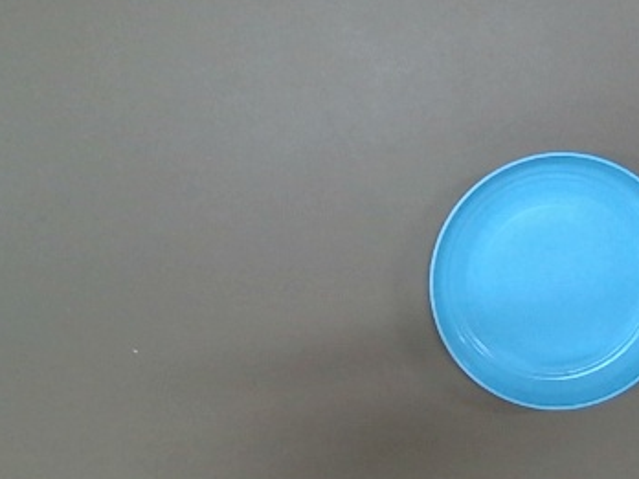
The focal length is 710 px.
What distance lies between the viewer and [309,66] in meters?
0.550

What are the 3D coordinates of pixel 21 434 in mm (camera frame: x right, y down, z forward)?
(-236, 156, 609)

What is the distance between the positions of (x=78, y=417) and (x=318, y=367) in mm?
198

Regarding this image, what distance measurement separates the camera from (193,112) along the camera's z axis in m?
0.565

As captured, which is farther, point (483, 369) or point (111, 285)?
point (111, 285)

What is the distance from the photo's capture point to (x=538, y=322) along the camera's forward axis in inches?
21.20

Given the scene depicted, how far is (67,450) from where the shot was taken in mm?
605

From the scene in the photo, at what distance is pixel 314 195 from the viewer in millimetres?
559

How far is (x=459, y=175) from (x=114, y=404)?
0.330 metres

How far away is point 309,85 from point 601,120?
226 millimetres

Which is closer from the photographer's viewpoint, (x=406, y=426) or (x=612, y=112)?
(x=612, y=112)

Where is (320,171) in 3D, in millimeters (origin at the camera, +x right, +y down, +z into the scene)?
(2, -52, 557)

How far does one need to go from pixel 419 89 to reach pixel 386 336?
0.195 meters

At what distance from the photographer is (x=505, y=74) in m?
0.530

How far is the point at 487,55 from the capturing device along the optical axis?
20.91 inches

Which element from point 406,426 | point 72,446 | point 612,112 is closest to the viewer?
point 612,112

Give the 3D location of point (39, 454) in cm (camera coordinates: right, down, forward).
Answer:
(-22.2, 17.3, 60.9)

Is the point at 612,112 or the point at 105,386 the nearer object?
the point at 612,112

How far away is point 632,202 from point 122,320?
408 mm

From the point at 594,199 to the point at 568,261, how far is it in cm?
5.2

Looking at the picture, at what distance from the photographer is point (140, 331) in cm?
58.8

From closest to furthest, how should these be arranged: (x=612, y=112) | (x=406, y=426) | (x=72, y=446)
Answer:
(x=612, y=112) → (x=406, y=426) → (x=72, y=446)

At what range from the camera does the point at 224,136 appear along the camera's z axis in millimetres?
564
